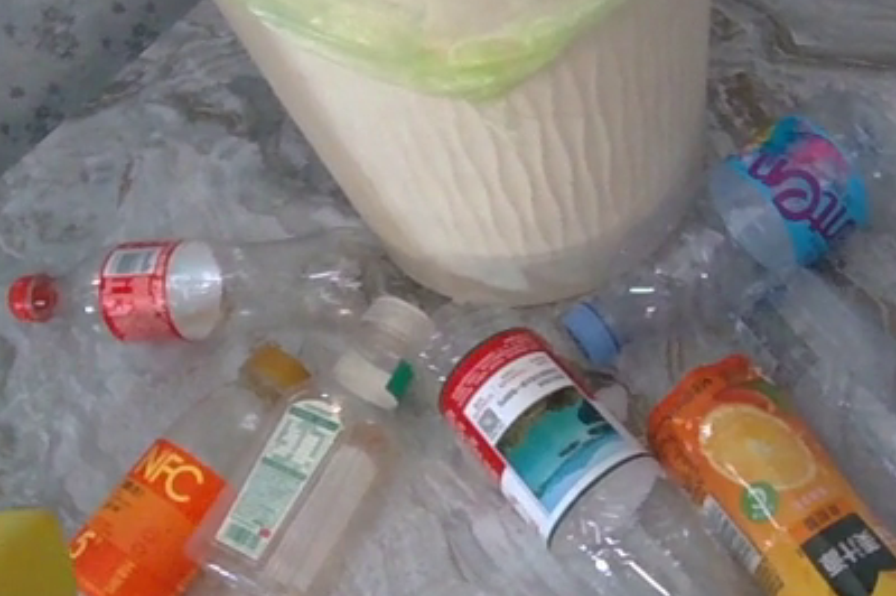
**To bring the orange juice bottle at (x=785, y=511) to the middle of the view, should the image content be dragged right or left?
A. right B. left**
B

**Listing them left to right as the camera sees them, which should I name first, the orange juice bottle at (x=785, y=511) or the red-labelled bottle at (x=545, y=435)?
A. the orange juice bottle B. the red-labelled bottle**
B

